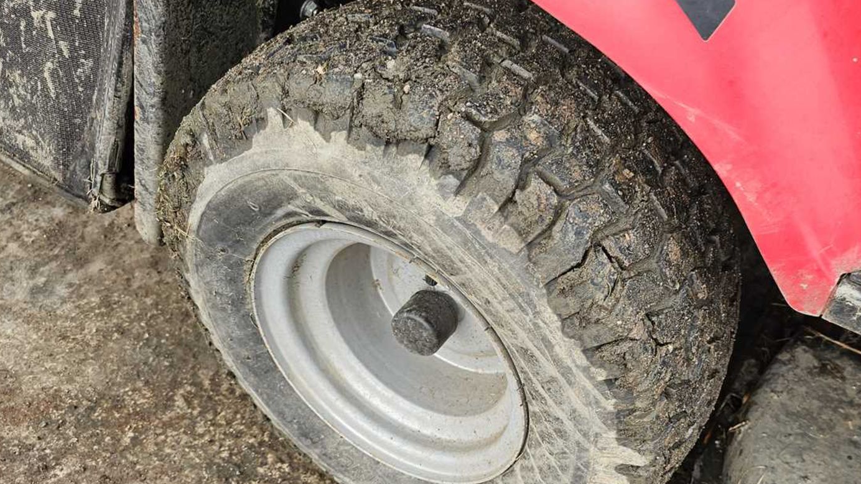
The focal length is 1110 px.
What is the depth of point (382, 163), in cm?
63.9
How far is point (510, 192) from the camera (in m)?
0.622
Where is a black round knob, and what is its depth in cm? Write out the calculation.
Position in the image: (425, 322)
Edge pixels: (401, 344), (450, 295)
Size in pixels = √((450 − 401)² + (344 − 295)²) = 69 px
True size ≈ 4.7 cm
Depth = focal length × true size ÷ size in pixels = 1110 × 4.7 ÷ 69 = 75.6 cm
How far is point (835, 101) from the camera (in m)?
0.549
